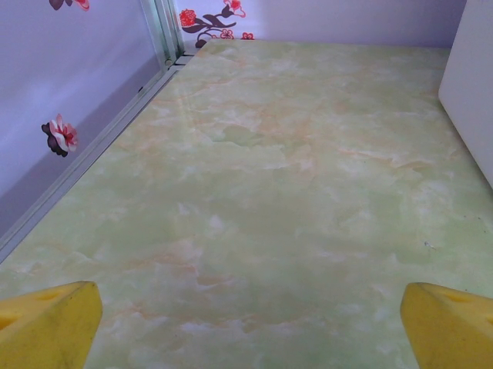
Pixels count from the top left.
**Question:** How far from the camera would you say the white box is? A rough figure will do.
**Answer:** around 24 cm

